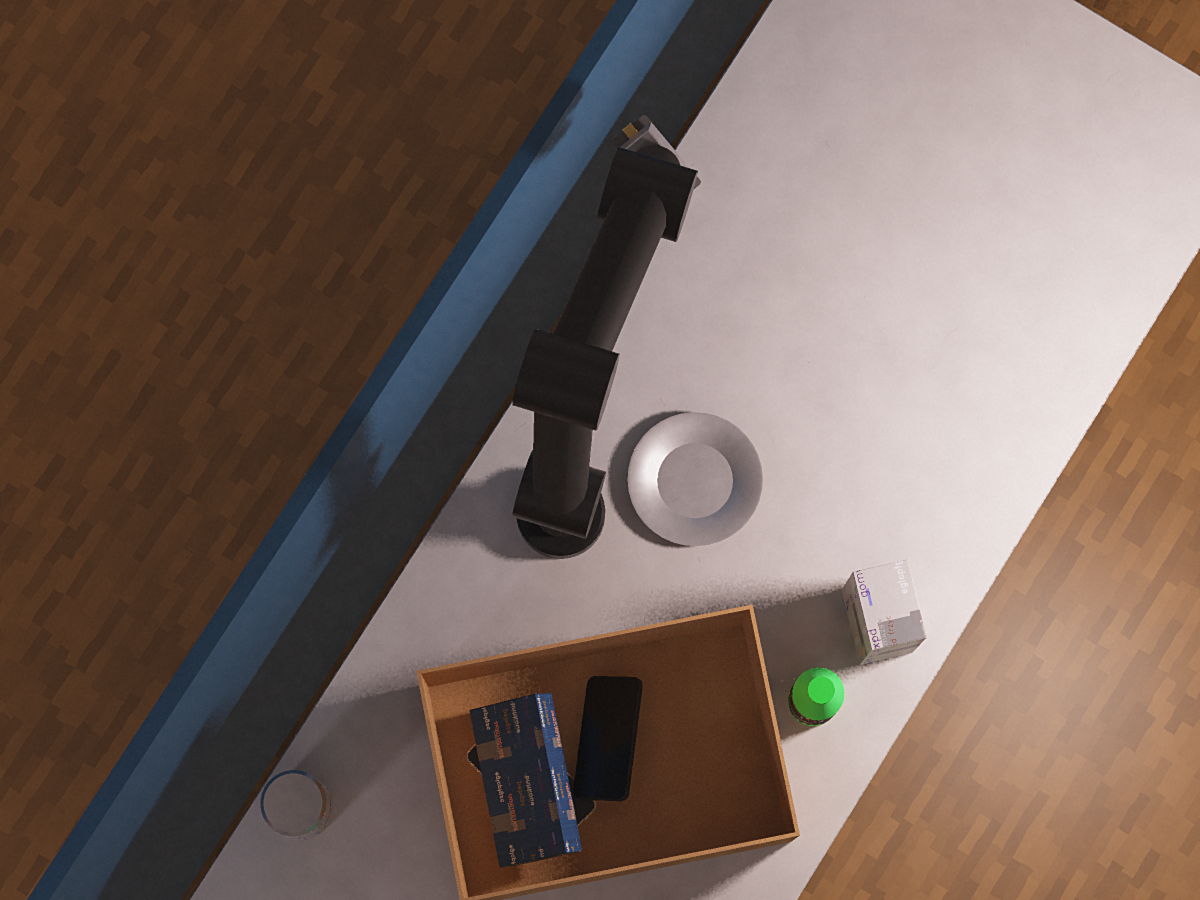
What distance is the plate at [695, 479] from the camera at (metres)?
3.88 meters.
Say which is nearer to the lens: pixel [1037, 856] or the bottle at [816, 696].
The bottle at [816, 696].
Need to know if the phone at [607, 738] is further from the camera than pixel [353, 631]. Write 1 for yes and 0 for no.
0
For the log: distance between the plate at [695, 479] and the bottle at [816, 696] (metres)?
0.33 meters.
